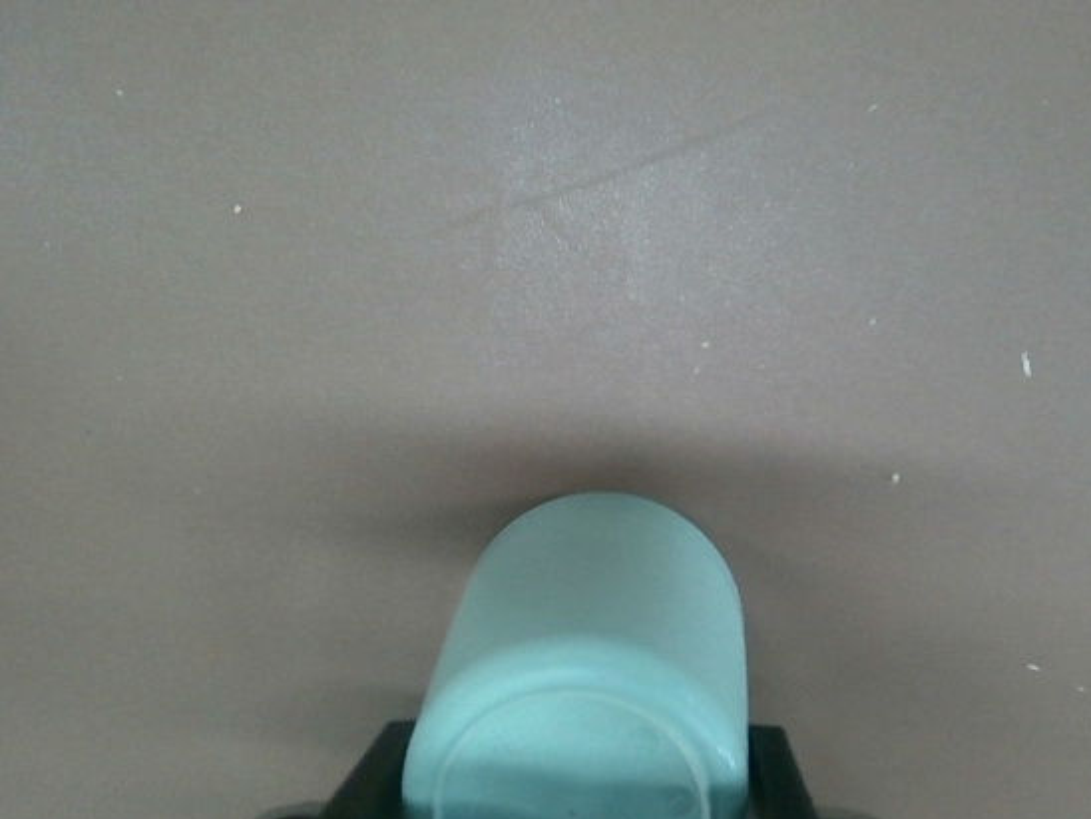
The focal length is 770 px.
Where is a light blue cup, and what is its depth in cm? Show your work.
Pixel: (578, 768)
Edges: (417, 725), (745, 725)
Apparent size = 745 - 417 = 328 px
Real size: about 5.4 cm
Distance = focal length * real size / apparent size = 770 * 5.4 / 328 = 12.7 cm
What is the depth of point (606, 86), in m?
0.182
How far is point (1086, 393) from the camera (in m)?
0.194
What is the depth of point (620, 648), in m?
0.124
